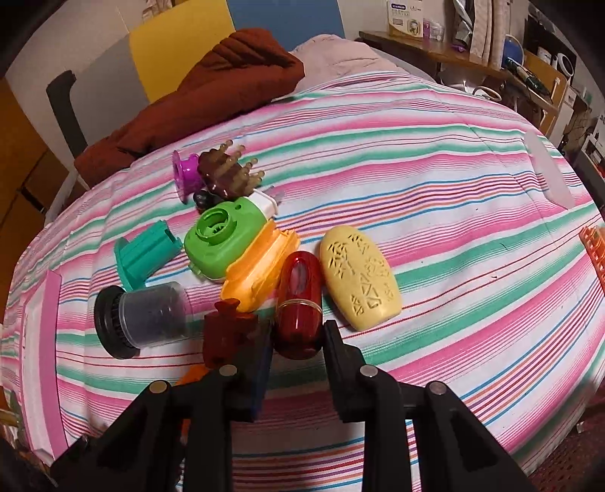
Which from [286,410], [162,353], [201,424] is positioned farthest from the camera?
[162,353]

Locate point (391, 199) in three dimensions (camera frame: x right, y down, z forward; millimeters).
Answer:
(85, -58, 191)

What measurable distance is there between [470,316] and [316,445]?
0.14 metres

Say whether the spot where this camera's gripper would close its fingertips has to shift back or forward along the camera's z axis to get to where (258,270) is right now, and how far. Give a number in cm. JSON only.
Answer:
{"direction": "forward", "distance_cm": 2.8}

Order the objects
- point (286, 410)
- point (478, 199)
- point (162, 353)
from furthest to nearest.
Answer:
point (478, 199)
point (162, 353)
point (286, 410)

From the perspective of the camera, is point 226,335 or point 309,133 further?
point 309,133

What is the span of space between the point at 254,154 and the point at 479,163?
276 millimetres

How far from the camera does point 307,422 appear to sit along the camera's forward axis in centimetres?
12.0

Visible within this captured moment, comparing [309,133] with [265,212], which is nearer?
[265,212]

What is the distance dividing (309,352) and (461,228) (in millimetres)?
166

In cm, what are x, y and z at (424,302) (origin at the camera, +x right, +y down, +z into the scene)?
(8.9, 2.7, 14.4)

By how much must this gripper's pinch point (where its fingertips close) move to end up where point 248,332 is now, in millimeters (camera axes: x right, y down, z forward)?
(-30, 4, 4)

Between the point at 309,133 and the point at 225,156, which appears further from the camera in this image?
the point at 309,133

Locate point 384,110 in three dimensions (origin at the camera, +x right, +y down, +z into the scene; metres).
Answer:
(0.123, -0.216, 0.258)

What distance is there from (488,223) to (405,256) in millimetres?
104

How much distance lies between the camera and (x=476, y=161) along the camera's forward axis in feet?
0.66

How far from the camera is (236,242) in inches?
6.07

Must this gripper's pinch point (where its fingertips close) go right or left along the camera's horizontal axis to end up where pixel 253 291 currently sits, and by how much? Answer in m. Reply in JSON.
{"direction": "left", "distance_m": 0.030}

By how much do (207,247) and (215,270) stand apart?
0.02 metres

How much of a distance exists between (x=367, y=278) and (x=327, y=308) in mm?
36

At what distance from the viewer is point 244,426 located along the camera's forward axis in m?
0.12

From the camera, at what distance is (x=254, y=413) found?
0.07 m

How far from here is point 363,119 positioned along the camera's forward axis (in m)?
0.25

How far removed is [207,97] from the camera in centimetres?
26.2

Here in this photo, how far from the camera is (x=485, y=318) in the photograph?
12.7 cm

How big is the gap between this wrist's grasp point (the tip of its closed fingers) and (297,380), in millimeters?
37

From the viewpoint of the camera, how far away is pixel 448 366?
0.12 meters
